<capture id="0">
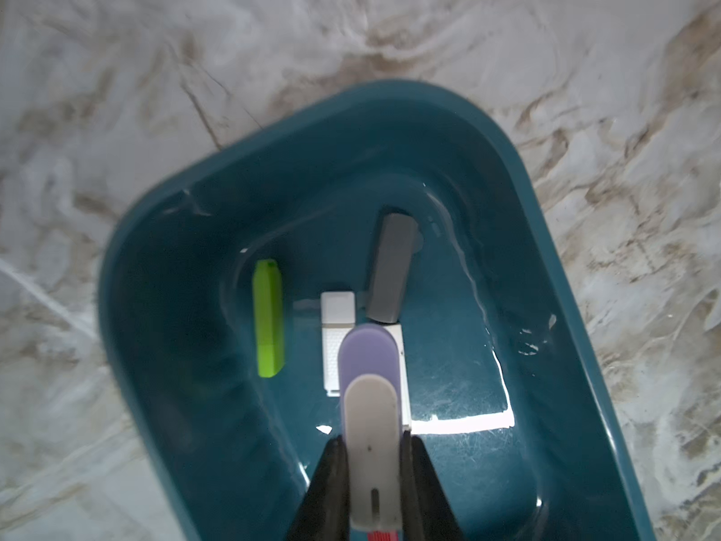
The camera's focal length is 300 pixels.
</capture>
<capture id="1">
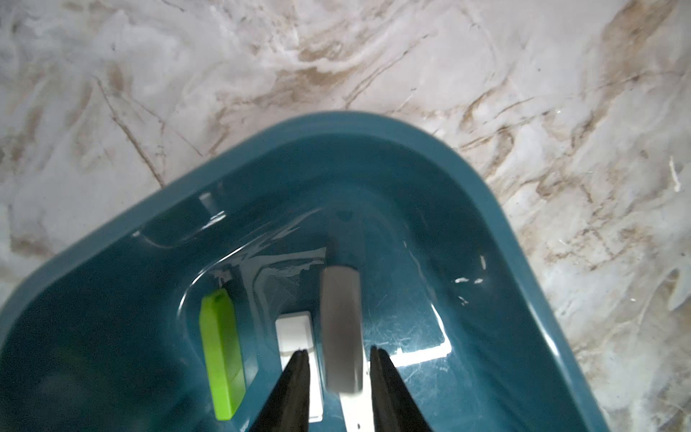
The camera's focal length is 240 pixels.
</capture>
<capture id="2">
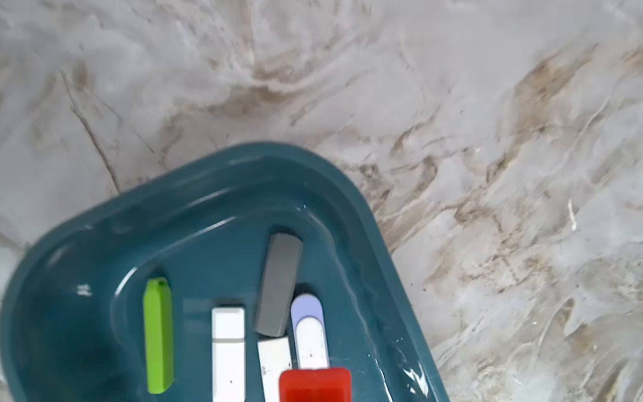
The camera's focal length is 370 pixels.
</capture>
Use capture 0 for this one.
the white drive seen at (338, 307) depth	7 in
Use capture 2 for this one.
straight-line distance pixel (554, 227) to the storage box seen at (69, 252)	10 in
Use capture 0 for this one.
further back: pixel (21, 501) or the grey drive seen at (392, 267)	pixel (21, 501)
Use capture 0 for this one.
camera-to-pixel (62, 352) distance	8 in
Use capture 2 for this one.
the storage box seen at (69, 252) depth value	6 in
